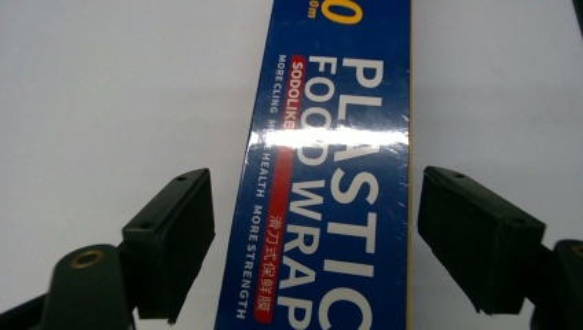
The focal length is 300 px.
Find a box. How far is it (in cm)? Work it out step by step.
Pixel: (330, 171)
Endpoints: (243, 163), (408, 167)
Size in pixels = √((408 - 243)² + (167 - 163)²) = 165 px
Actual size ≈ 5.1 cm
Distance from the camera = focal length · actual size / size in pixels = 300 · 5.1 / 165 = 9.3 cm
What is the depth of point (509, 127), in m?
0.154
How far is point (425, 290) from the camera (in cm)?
13.4
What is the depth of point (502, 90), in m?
0.160
